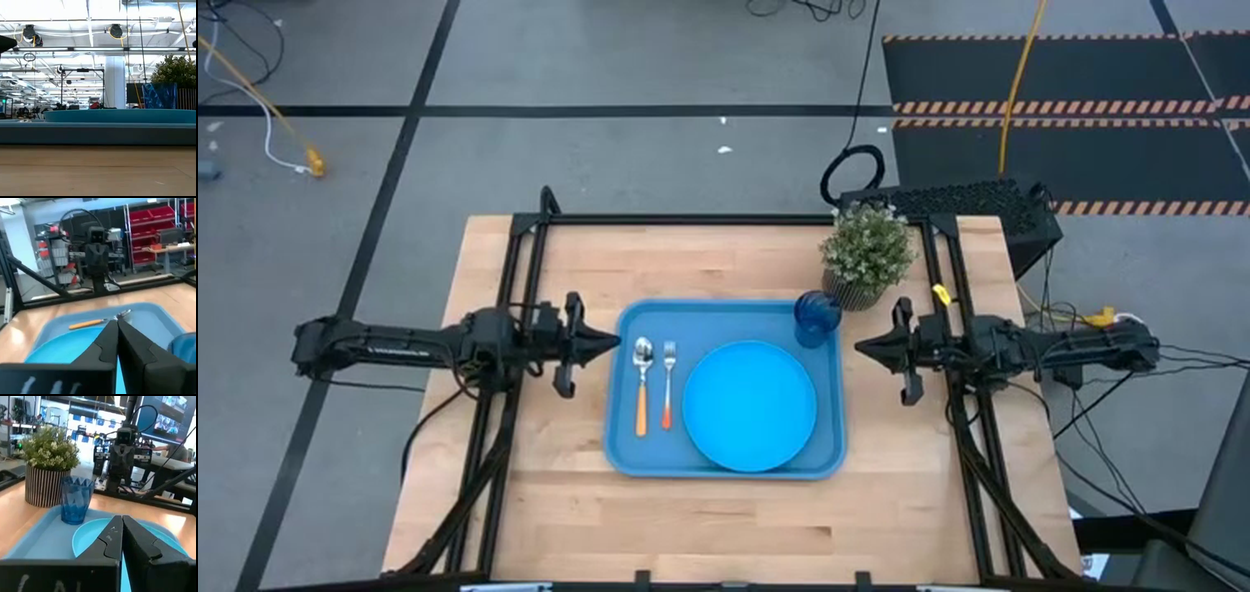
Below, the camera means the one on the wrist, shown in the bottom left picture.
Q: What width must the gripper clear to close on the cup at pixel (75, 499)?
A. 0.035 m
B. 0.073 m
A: B. 0.073 m
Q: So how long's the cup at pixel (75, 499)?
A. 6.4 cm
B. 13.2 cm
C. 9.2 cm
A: B. 13.2 cm
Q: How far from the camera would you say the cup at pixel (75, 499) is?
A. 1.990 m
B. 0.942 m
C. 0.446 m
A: C. 0.446 m
